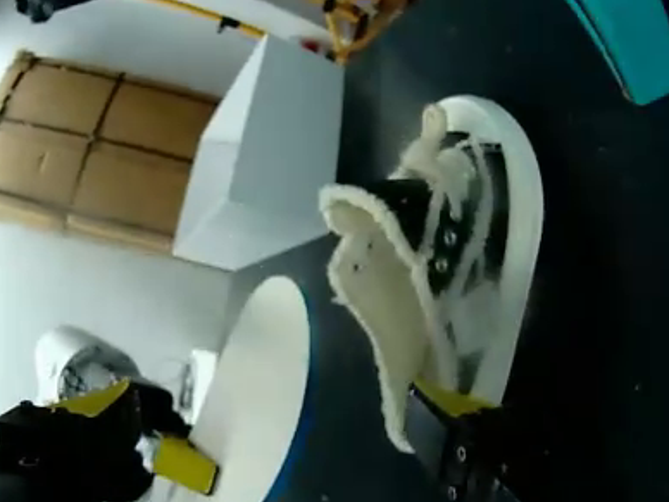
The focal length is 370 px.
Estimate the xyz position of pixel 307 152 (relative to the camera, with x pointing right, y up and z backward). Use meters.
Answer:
(-0.033, 0.131, -0.472)

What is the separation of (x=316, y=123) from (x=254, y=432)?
42.6cm

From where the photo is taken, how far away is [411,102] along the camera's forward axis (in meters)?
0.386

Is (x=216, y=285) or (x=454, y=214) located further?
(x=216, y=285)

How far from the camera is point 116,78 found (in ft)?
4.405

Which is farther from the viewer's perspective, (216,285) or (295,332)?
(216,285)

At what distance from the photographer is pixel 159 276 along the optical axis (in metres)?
1.419

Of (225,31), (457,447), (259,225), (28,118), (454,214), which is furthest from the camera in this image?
(225,31)

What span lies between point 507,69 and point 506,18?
6.6cm

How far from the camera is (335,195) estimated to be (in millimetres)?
197

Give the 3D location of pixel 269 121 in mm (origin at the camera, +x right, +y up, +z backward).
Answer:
(-80, 168, -446)

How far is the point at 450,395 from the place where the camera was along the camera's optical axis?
0.094m

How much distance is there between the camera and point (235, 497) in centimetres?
14.3

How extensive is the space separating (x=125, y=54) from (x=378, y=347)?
6.454ft

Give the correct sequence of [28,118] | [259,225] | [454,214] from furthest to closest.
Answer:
[28,118] > [259,225] > [454,214]

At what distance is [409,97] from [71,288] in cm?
146.0

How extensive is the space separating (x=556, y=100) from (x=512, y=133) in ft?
0.193

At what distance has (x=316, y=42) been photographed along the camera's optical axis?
2013 mm

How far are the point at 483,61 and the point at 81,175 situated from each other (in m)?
1.484

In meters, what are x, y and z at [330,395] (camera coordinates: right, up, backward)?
(-0.001, -0.156, -0.374)

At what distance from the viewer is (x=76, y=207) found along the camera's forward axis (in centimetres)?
118.0

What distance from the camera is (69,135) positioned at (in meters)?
1.194

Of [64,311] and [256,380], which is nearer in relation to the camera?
[256,380]
